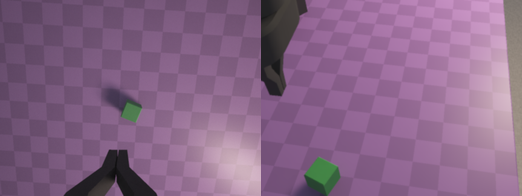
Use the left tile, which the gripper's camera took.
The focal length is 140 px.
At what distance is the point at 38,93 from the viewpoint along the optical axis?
0.326m

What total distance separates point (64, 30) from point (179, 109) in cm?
30.5

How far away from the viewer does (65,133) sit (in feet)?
1.122

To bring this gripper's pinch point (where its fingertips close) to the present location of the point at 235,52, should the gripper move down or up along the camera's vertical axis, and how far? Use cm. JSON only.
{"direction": "up", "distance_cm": 14.6}

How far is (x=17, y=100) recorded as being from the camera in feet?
1.080

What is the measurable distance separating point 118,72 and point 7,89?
25.7 centimetres

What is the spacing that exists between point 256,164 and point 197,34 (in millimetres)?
344

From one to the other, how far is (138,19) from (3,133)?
1.331ft

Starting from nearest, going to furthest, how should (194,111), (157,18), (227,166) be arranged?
(157,18) → (194,111) → (227,166)

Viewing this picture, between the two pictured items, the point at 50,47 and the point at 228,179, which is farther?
the point at 228,179

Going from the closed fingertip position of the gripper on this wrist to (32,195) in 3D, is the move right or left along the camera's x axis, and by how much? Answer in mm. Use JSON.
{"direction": "left", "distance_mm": 245}

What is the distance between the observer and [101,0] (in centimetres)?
29.1

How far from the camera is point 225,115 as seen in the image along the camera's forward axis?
0.331 meters

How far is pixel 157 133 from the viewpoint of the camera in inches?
13.38

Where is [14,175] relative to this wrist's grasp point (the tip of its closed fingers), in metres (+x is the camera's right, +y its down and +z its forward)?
(-0.284, 0.148, 0.244)

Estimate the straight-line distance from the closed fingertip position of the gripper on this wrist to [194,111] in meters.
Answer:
0.263

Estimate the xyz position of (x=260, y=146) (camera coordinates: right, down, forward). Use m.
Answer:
(0.311, 0.117, 0.343)

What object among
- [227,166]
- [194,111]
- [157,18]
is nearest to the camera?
[157,18]

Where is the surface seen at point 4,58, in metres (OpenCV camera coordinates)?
(-0.275, -0.086, 0.313)

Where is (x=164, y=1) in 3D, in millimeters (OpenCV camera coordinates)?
(69, -195, 291)

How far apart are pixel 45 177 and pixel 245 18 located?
585 millimetres

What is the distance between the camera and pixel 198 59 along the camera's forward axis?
31.0 centimetres

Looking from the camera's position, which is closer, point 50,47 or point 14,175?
point 50,47

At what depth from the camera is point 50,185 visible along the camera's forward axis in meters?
0.367

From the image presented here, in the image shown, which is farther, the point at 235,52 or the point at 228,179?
the point at 228,179

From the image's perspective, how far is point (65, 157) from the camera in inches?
13.89

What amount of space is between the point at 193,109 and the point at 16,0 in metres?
0.441
